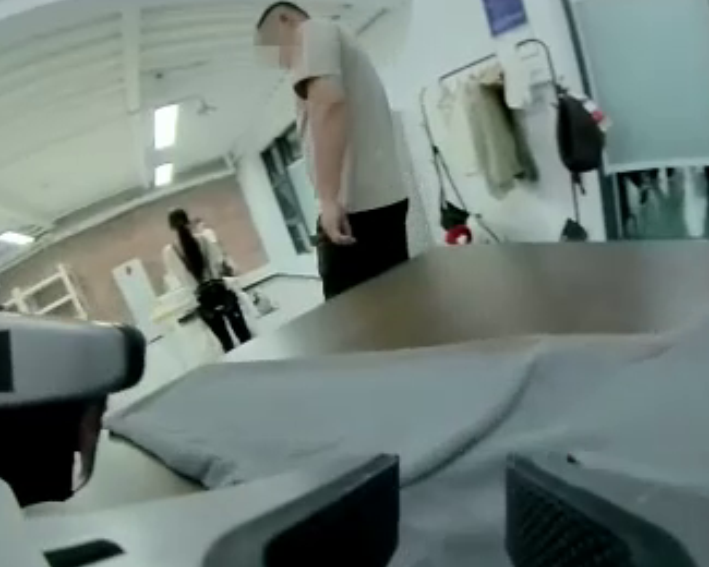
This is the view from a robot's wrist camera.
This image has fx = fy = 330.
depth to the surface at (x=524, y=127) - 73.9 in.
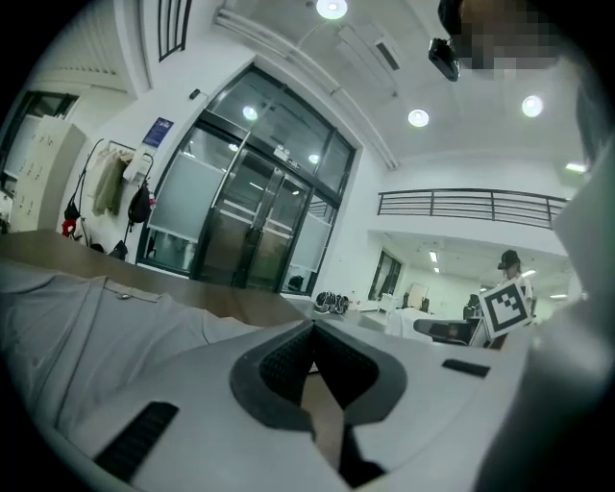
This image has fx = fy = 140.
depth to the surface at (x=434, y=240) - 121.9 in.
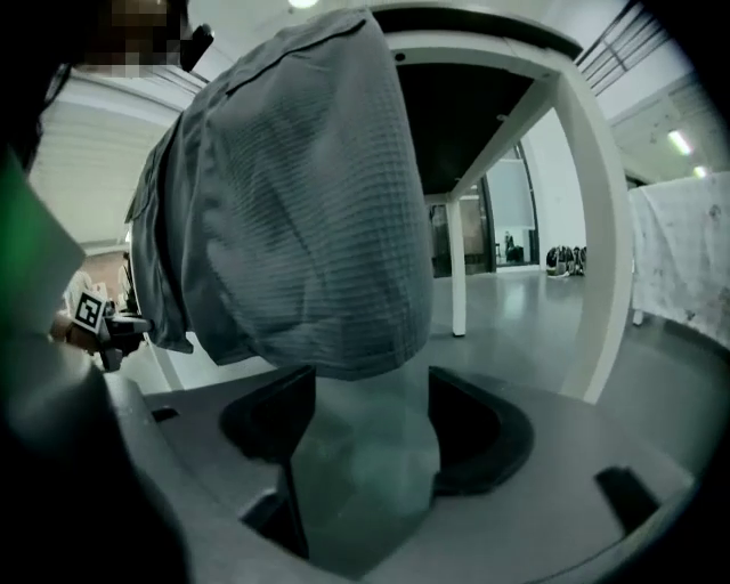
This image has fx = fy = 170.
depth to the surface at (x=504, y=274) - 86.5 in.
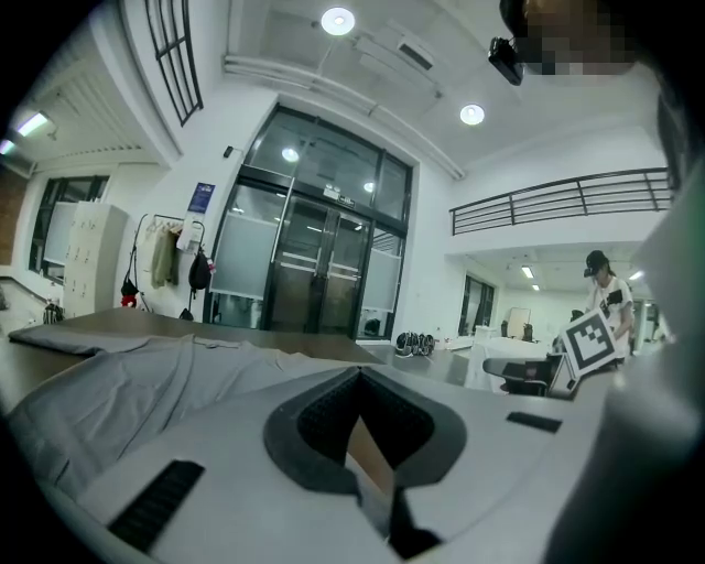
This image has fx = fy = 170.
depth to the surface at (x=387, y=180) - 137.8 in.
